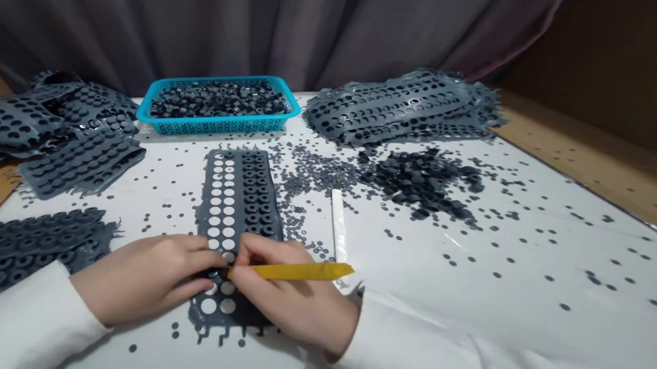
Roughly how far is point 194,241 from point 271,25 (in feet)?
1.548

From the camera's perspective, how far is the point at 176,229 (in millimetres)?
289

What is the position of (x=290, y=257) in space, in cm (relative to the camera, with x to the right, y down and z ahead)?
(-3.4, 7.9, 23.8)

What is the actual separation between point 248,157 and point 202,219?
0.141m

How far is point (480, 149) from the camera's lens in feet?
1.762

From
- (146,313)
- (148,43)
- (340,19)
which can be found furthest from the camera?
(340,19)

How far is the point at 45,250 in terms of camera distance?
0.194 meters

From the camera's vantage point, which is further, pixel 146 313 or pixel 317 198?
pixel 317 198

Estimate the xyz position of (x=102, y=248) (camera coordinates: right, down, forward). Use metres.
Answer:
(-0.228, 0.097, 0.231)

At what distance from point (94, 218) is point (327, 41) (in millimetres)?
569

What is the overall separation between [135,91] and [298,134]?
38.7 centimetres

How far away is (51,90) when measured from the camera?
0.921 ft

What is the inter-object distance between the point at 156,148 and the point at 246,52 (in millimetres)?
315

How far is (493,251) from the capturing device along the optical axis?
0.392 m

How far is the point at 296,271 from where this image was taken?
0.221 metres

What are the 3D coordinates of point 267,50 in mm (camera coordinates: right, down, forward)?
(-101, -344, 434)

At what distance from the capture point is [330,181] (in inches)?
15.81

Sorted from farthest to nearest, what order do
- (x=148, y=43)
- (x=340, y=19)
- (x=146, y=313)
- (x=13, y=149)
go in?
(x=340, y=19)
(x=148, y=43)
(x=13, y=149)
(x=146, y=313)

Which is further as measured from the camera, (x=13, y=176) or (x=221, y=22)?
(x=221, y=22)

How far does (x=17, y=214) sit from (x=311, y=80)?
0.623 metres

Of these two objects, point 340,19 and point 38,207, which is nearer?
point 38,207

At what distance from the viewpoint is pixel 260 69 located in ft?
1.571

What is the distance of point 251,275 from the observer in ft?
0.741
